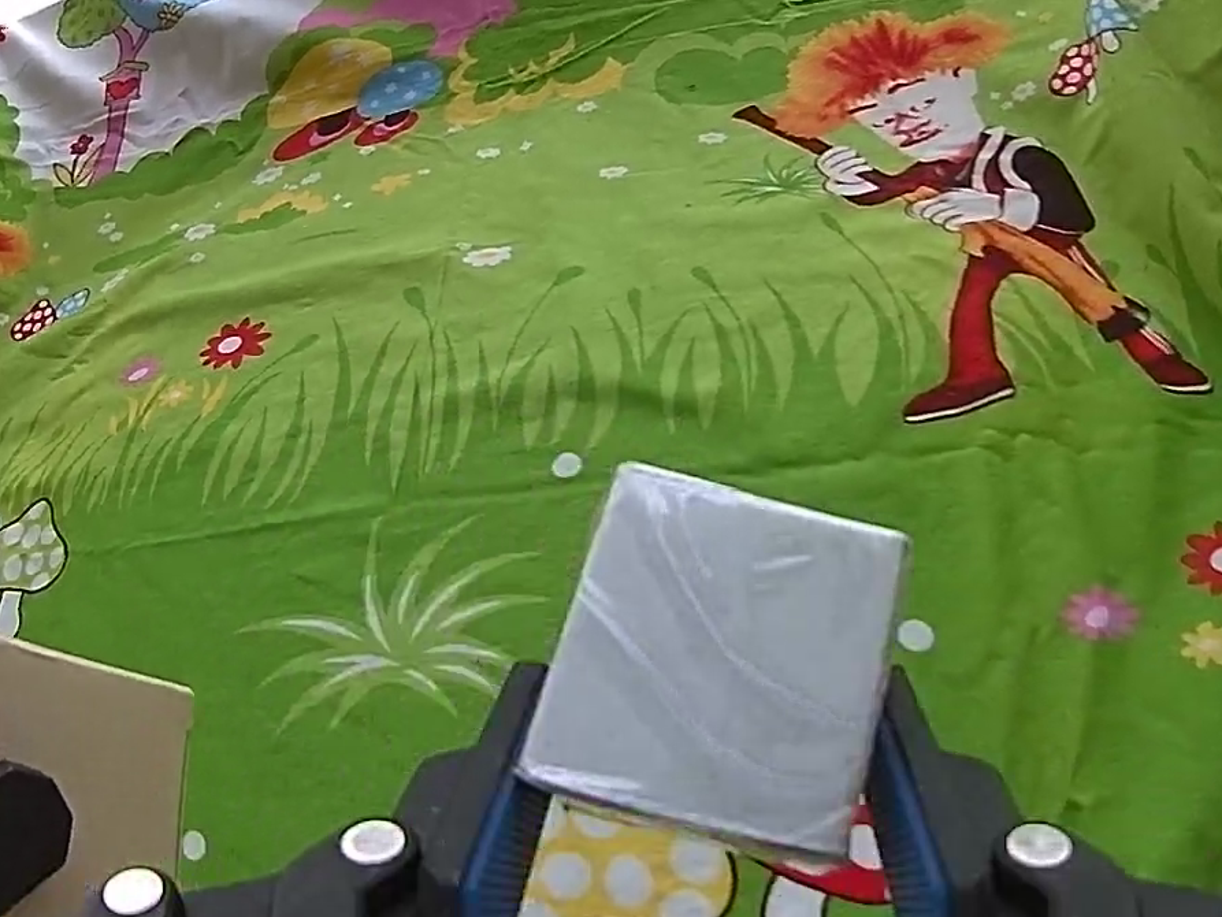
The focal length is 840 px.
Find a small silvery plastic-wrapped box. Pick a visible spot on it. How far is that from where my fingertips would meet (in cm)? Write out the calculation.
Where the fingertips would meet: at (718, 694), depth ~ 12.9 cm
Small silvery plastic-wrapped box: at (716, 676), depth ~ 9.8 cm
Forward = object depth - fingertip depth = 9.8 - 12.9 = -3.1 cm
Right of the fingertips ~ -0.1 cm
Down from the fingertips ~ -1.1 cm
Straight-line distance = sqrt(forward**2 + right**2 + down**2) = sqrt((-3.1)**2 + (-0.1)**2 + (-1.1)**2) = 3.3 cm
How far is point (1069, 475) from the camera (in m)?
0.251
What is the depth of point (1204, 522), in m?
0.234
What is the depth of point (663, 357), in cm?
30.0
